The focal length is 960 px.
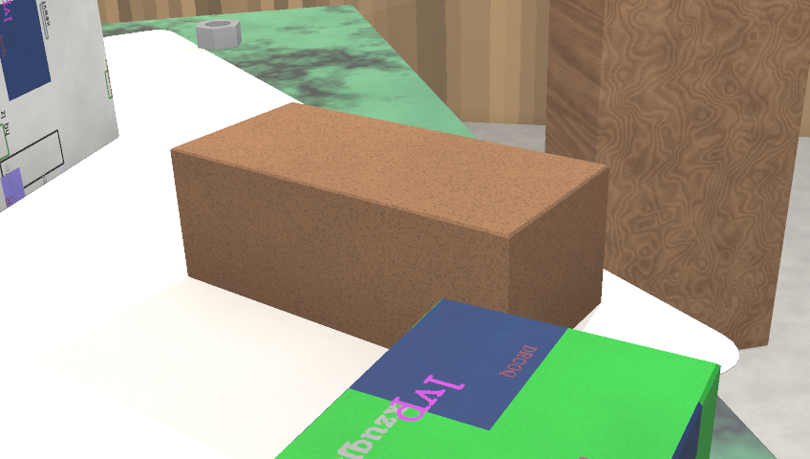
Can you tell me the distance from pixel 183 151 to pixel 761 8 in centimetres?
143.5

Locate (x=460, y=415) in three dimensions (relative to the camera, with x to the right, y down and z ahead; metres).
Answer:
(0.010, 0.034, 0.176)

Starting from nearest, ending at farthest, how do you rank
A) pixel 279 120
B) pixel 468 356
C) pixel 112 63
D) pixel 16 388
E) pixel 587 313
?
pixel 468 356 < pixel 16 388 < pixel 587 313 < pixel 279 120 < pixel 112 63

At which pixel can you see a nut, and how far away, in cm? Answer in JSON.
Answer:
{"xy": [219, 34], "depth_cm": 75.0}

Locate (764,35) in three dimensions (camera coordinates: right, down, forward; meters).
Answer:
(0.606, -0.326, 1.611)

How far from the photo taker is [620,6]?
152.9 centimetres

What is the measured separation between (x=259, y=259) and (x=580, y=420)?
8.38 inches

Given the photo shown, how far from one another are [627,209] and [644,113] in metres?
0.177

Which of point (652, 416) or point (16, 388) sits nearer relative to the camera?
point (652, 416)

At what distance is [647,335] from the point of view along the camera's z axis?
34.6cm

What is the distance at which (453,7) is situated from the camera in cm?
306.9

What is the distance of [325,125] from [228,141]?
4.0 cm

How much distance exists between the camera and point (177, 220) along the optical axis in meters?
0.453

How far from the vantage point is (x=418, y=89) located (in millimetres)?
640

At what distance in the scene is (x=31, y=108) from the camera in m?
0.484

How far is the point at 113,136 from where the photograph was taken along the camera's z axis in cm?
55.9

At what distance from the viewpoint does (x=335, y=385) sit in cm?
32.2

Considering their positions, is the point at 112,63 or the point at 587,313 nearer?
the point at 587,313
